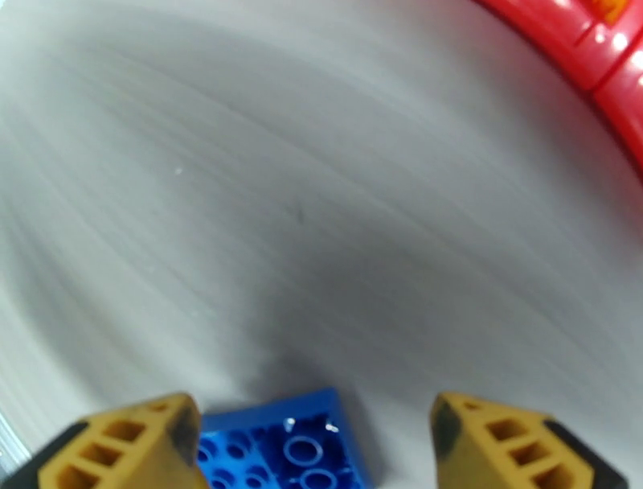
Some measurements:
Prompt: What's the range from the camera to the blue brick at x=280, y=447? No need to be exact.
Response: 106 mm

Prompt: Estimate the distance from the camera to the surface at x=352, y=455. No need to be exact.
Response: 102 mm

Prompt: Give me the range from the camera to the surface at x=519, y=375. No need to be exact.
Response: 112 mm

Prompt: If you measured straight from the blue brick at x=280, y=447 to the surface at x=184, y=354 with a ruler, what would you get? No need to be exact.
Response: 55 mm

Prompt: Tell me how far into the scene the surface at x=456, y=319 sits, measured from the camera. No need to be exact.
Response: 115 mm

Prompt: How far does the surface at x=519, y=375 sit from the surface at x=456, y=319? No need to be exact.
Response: 42 mm

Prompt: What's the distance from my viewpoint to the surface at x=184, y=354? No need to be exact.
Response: 126 mm

